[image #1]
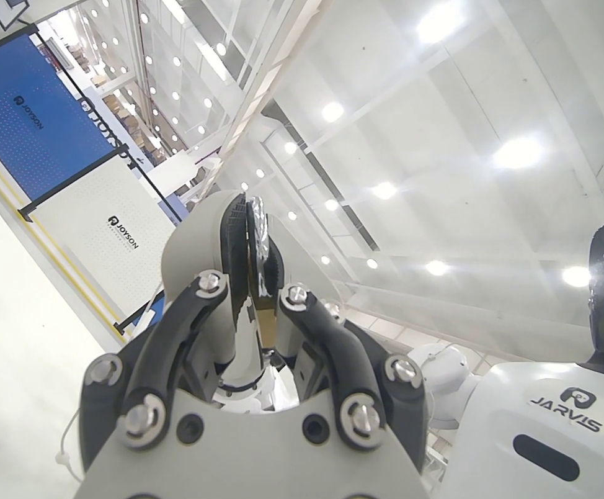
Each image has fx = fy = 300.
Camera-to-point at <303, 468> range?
Around 7 cm.
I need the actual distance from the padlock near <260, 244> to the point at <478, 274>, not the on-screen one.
~550 cm
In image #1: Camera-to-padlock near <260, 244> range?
14 cm or so.
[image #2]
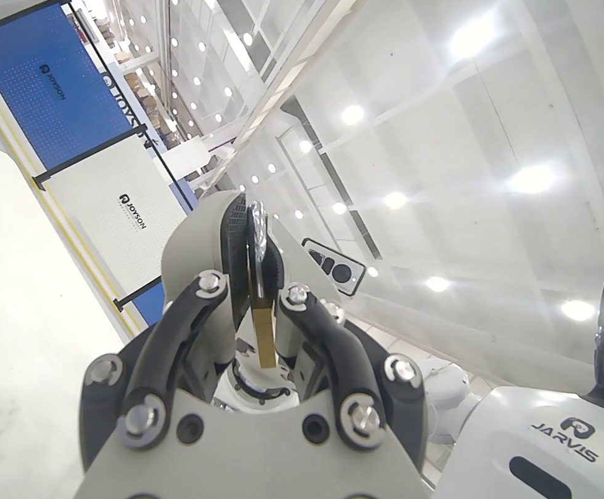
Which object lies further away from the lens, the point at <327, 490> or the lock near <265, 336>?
Probably the lock near <265, 336>.
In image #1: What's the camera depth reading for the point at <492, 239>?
Looks like 428 cm.
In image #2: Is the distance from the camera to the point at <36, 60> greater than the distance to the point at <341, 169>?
nope
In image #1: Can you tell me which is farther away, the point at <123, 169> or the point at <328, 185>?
It would be the point at <328, 185>.
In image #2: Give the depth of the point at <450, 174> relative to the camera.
Looks like 391 cm.
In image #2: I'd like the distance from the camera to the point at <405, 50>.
Looks like 342 cm.
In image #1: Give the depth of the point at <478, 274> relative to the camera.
Its depth is about 491 cm.
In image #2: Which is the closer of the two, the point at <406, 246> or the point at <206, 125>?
The point at <406, 246> is closer to the camera.
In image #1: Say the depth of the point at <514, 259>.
It's 422 cm away.
